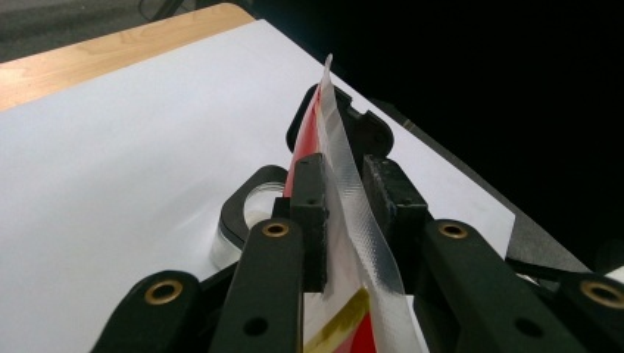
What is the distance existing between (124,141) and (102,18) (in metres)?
1.37

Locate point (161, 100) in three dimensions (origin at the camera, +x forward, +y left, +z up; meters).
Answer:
(0.363, 0.172, 0.087)

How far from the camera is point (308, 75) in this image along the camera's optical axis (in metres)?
0.48

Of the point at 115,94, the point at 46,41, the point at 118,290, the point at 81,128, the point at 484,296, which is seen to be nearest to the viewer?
the point at 484,296

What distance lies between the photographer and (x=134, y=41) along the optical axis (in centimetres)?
42.5

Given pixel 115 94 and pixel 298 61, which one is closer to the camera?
pixel 115 94

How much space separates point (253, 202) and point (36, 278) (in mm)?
168

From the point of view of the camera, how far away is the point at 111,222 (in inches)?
10.76

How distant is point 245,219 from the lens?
245 mm

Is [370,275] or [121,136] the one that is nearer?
[370,275]

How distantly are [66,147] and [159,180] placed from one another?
0.286 feet

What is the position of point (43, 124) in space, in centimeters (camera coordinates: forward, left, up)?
(30.0, 25.5, 5.0)

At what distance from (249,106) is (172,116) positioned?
0.305 feet

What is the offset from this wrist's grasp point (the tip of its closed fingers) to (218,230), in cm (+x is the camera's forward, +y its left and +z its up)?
(12.4, 7.9, -3.7)

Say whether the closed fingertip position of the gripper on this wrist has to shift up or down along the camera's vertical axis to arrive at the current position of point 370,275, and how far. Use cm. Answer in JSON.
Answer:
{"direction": "down", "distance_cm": 2.2}

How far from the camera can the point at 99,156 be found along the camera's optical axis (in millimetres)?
302

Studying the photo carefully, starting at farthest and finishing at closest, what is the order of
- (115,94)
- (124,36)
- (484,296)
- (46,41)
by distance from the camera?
(46,41) > (124,36) > (115,94) > (484,296)

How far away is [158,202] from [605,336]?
0.31 meters

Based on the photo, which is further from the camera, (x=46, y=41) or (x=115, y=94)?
(x=46, y=41)

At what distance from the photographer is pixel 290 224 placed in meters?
0.08

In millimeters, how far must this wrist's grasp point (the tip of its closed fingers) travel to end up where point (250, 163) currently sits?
259

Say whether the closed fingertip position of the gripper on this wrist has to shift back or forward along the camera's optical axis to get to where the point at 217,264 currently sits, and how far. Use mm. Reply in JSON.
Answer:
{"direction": "forward", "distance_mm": 169}

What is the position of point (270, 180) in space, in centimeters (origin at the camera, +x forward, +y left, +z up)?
(25.4, 3.3, -0.3)

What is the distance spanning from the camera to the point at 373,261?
0.08 m

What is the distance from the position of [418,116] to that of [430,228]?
33.47 inches

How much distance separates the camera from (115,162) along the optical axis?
30.4cm

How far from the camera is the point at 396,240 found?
8.1cm
